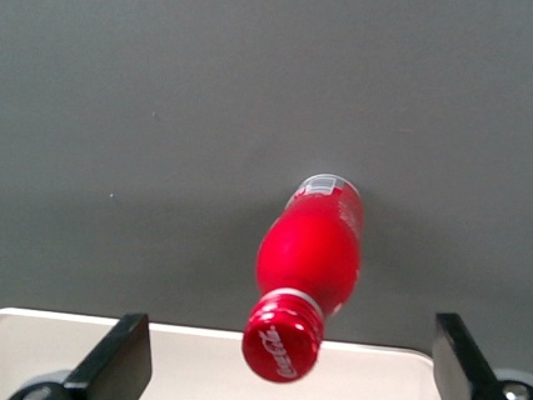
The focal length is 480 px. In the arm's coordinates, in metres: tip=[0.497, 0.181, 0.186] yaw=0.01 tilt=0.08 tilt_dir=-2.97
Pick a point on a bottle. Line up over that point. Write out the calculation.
Bottle: at (307, 261)
Spot straight below the gripper: (300, 279)
Error right in the picture ≈ 0.001 m
Error up in the picture ≈ 0.000 m
Picture right, in the arm's axes = (cos(yaw), sin(yaw)) = (cos(0.01), sin(0.01)) = (1.000, 0.010)
Picture up, in the arm's axes = (-sin(yaw), cos(yaw)) = (-0.010, 1.000)
Move = error right × picture right + error up × picture up = 0.001 × (1.000, 0.010) + 0.000 × (-0.010, 1.000) = (0.001, 0.000) m
Target = tip + move = (0.497, 0.181) + (0.001, 0.000) = (0.498, 0.181) m
Distance to move = √(0.001² + 0.000²) = 0.001 m
Lined up already (within 0.02 m)? 0.001 < 0.02, so yes
